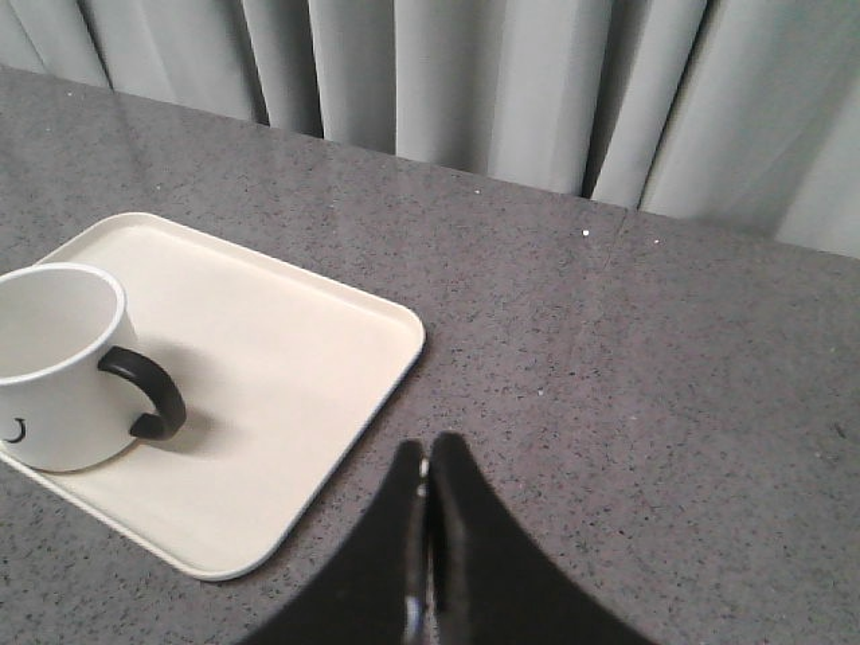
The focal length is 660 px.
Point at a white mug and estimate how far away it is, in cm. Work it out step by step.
Position in the image: (70, 415)
Endpoints: (92, 266), (92, 464)
Span in pixels = 464 - 266 = 198 px
True span ≈ 11.3 cm
Depth = focal length * true span / span in pixels = 660 * 11.3 / 198 = 37.7 cm
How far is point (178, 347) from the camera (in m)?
0.462
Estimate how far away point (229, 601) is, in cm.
33.5
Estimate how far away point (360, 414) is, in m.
0.418
